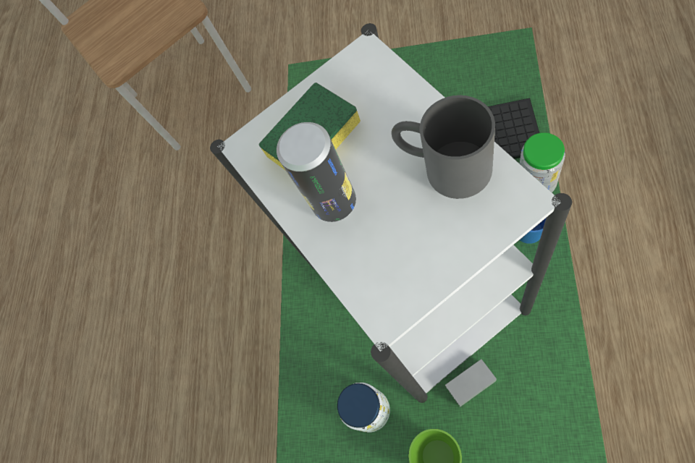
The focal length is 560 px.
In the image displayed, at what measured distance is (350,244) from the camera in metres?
0.629

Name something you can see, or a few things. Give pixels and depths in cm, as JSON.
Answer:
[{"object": "jar", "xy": [544, 158], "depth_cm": 100.0}]

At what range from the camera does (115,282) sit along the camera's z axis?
2152 millimetres

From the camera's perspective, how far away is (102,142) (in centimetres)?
242.1

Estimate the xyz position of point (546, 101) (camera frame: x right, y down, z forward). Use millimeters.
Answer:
(724, -473, 2052)

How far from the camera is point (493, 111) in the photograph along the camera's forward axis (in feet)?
3.885

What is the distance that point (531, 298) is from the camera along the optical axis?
923 millimetres

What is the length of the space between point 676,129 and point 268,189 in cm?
175.5

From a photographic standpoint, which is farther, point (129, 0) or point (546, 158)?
point (129, 0)

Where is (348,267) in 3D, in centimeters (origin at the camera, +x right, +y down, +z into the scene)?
(0.1, 3.9, 62.0)

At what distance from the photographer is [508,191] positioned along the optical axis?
613 millimetres

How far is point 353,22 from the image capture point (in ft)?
7.790

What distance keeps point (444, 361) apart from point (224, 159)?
558mm

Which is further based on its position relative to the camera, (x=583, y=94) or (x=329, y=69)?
(x=583, y=94)

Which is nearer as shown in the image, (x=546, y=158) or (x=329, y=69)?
(x=329, y=69)

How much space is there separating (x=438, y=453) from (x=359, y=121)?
61.5 cm

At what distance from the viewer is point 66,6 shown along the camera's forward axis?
9.154 ft

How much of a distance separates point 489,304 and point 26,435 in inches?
74.64
